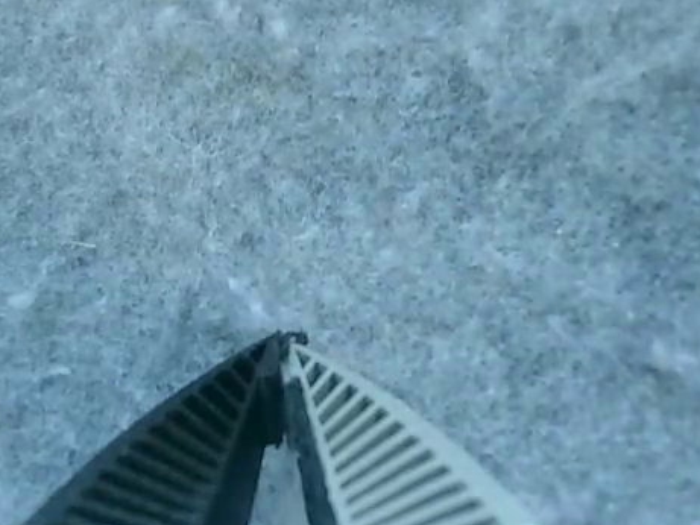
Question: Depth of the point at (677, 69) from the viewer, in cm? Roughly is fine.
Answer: Approximately 13 cm.

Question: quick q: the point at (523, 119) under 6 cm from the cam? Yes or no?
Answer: no

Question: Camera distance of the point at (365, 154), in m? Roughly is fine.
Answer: Roughly 0.14 m.

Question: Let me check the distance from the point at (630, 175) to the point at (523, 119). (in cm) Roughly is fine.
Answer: Straight line: 2 cm.

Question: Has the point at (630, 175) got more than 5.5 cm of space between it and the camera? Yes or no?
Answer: yes

